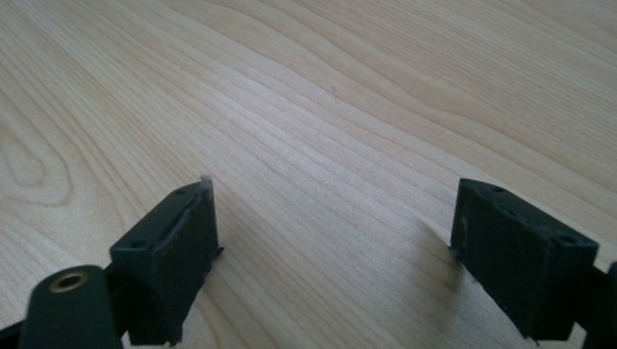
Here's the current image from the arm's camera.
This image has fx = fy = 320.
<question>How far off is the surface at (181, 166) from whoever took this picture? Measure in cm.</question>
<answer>13.4 cm</answer>
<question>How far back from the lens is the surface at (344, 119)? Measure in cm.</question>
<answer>15.1 cm</answer>
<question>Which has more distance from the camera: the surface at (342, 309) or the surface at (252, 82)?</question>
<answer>the surface at (252, 82)</answer>
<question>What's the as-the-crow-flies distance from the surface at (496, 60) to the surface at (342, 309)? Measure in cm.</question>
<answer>16.3 cm</answer>
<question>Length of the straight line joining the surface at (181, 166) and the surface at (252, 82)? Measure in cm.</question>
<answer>5.7 cm</answer>
